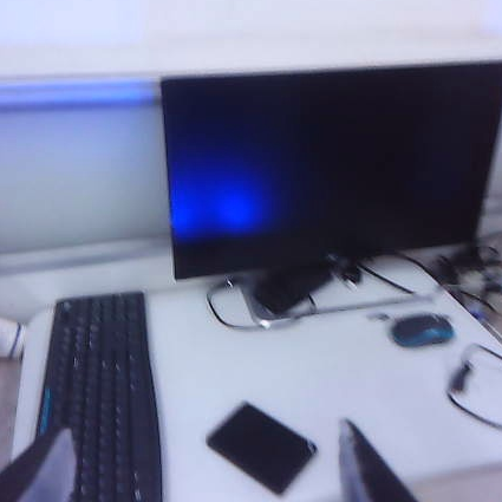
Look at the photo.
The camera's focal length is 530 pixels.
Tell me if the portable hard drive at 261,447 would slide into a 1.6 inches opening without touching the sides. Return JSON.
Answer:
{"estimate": false}
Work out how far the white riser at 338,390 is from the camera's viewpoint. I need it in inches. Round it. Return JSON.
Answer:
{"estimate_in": 30}
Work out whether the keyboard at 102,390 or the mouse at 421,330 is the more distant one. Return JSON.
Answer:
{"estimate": "mouse"}
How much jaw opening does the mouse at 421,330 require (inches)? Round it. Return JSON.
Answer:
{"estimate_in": 2}
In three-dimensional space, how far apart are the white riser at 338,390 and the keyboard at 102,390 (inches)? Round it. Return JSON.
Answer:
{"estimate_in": 13}
